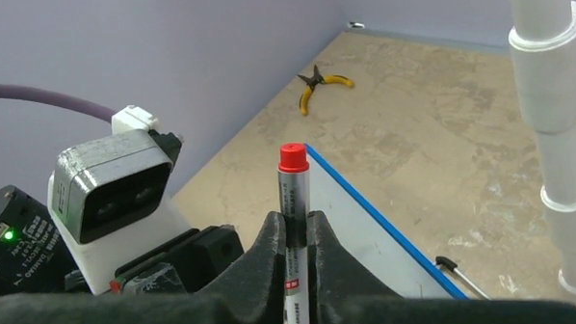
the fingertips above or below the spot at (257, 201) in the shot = below
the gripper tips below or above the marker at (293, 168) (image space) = below
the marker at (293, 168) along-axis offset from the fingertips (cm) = 0.9
